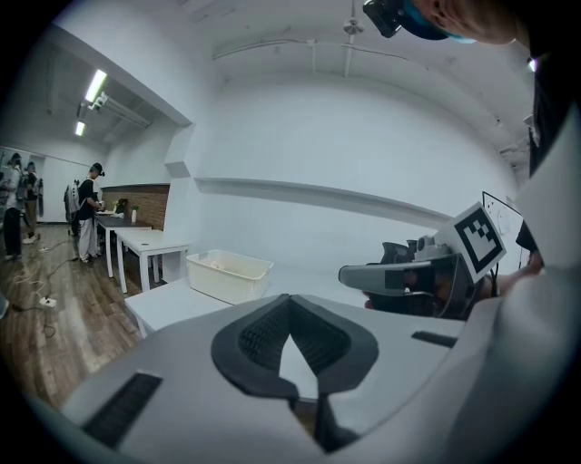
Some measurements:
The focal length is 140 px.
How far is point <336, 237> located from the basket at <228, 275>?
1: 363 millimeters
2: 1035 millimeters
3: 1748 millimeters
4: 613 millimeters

2

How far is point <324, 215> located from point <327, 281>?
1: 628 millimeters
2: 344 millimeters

1

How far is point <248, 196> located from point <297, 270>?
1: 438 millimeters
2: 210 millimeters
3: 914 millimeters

3

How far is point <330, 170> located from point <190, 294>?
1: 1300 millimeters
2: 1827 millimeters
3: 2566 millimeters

1

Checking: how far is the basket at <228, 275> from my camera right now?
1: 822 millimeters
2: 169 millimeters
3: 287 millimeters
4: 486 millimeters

4

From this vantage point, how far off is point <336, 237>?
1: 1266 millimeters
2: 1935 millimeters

1

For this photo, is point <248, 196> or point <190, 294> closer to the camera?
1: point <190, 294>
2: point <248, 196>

1

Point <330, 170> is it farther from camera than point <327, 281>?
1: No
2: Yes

2

